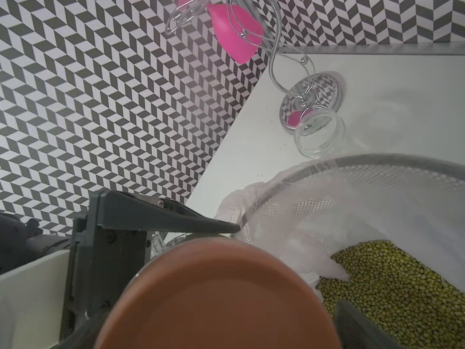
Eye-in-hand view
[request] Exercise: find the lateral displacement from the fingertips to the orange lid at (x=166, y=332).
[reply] left: 16 millimetres
